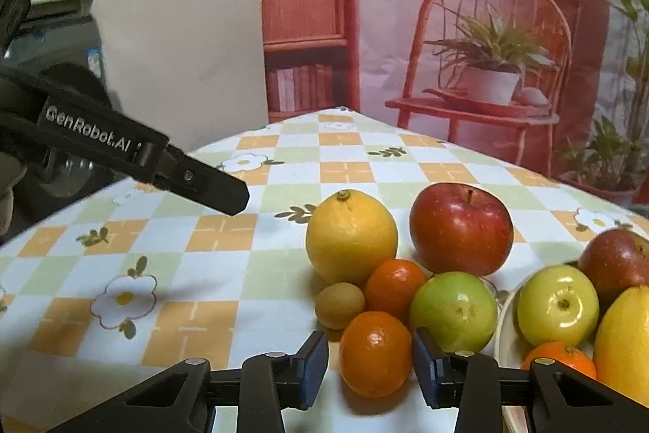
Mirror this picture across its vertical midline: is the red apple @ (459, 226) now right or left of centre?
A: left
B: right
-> A
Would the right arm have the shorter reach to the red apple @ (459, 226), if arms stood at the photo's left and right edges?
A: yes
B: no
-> A
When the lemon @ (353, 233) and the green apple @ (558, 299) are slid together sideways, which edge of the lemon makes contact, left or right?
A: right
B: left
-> A
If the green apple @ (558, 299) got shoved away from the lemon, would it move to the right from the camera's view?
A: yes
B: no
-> A
